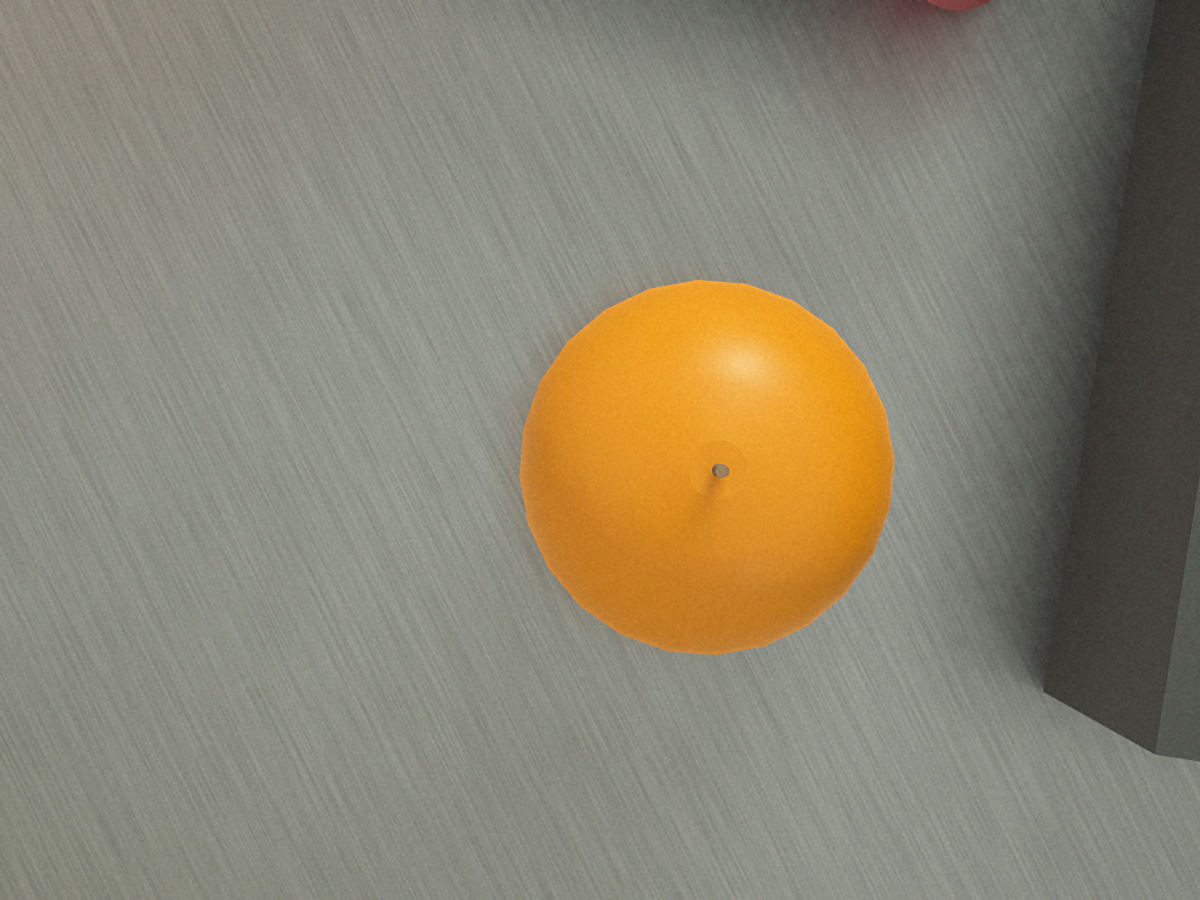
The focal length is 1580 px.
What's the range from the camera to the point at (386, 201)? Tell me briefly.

It's roughly 37.3 cm from the lens.

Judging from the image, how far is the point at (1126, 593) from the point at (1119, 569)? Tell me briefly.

Around 0.8 cm.

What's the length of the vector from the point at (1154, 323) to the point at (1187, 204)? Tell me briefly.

Approximately 2.6 cm.

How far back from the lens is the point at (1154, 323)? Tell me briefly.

Roughly 33.7 cm from the viewpoint.

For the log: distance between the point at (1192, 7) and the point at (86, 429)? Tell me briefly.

It's about 26.9 cm.

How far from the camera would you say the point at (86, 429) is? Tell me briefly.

37.3 cm from the camera.

